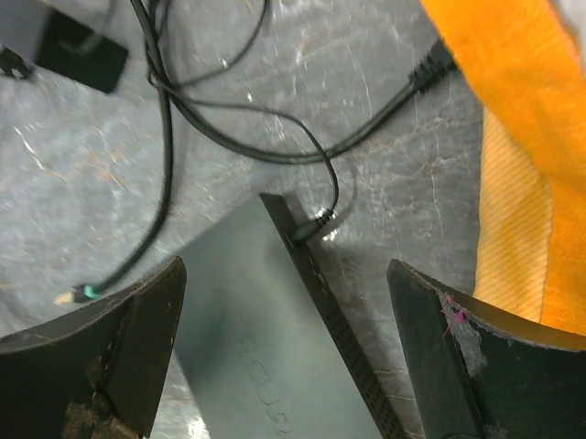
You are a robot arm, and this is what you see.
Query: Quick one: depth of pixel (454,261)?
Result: 16.9 centimeters
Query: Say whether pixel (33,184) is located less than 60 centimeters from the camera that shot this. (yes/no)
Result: yes
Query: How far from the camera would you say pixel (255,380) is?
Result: 19.0 centimeters
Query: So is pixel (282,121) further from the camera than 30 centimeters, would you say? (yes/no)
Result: no
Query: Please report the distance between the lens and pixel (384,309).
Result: 18.4 centimeters
